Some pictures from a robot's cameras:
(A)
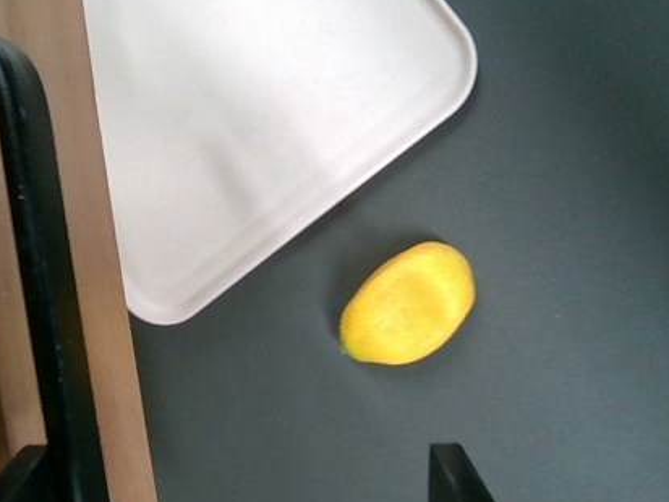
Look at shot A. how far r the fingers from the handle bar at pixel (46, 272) My estimate: 6.5 cm.
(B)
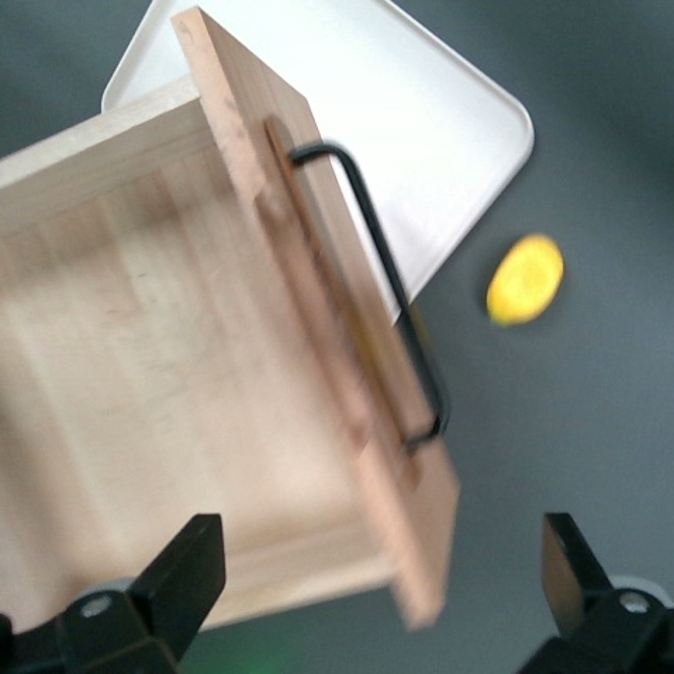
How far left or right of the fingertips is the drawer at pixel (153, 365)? From here, 17.0 cm left.
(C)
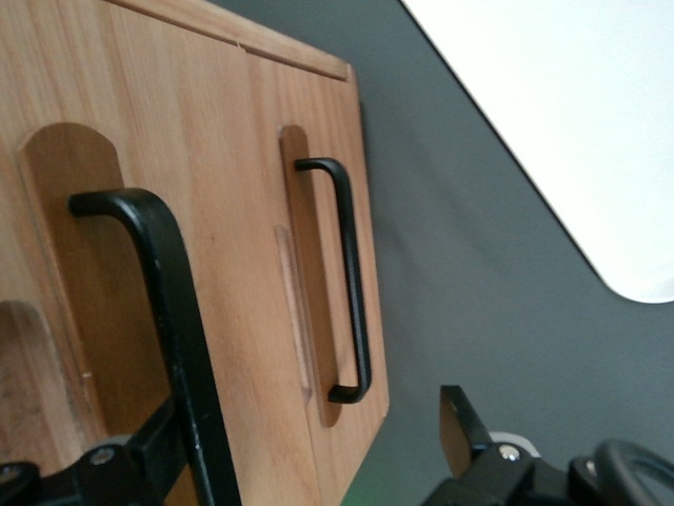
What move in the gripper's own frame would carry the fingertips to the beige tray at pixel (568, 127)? 17.7 cm right, 12.8 cm up and 16.3 cm forward, relative to the hand.
